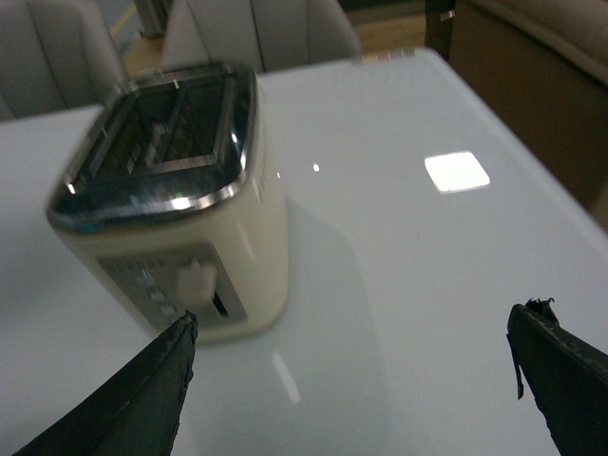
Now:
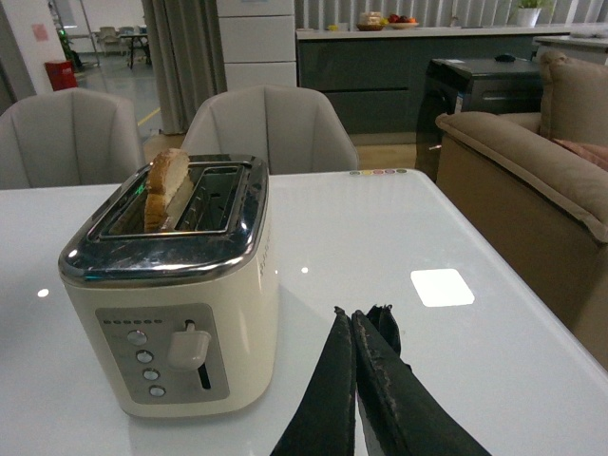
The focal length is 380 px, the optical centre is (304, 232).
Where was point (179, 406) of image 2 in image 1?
[201, 332]
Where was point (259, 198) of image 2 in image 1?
[249, 112]
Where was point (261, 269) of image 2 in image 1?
[261, 195]
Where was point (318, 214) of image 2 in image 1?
[320, 114]
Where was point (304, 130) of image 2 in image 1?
[296, 15]
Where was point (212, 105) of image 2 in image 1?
[188, 0]
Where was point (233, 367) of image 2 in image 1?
[246, 294]
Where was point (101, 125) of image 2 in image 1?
[71, 39]
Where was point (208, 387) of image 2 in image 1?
[225, 313]
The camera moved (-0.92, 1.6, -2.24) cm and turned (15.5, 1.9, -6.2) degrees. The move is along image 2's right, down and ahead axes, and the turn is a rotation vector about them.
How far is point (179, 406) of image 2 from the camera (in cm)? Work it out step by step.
Same point in image 1: (201, 332)
Lens distortion: small
Without the rotation = (201, 332) rotated by (-15.5, -1.9, 6.2) degrees = (157, 440)
Parallax in y = 440 - 406 = 34 px
Pixels from centre = 440 - 232 = 208 px
Depth = (focal length · move down - pixels from centre · move ahead) / parallax = (380 · 1.6 - 208 · (-2.24)) / 34 = (608 - (-465.92)) / 34 = 1073.92 / 34 = 31.6 cm
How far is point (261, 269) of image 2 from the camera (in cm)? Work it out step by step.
Same point in image 1: (261, 195)
Lens distortion: small
Without the rotation = (261, 195) rotated by (-15.5, -1.9, 6.2) degrees = (246, 293)
Parallax in y = 293 - 269 = 24 px
Pixels from centre = 293 - 232 = 61 px
Depth = (focal length · move down - pixels from centre · move ahead) / parallax = (380 · 1.6 - 61 · (-2.24)) / 24 = (608 - (-136.64)) / 24 = 744.64 / 24 = 31.0 cm
